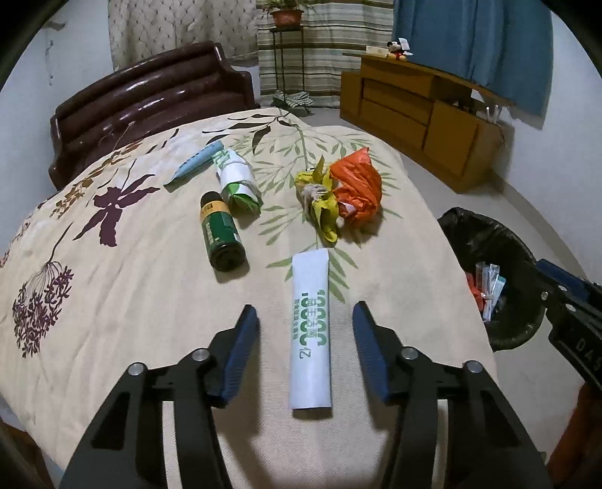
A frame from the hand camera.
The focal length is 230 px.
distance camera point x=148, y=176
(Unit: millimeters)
228 mm
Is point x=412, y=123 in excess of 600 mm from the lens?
yes
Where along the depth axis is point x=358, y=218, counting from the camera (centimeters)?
15 cm
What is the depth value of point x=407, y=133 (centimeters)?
132 cm
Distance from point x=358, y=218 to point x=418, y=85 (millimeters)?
1465 mm
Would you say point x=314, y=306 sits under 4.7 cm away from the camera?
no
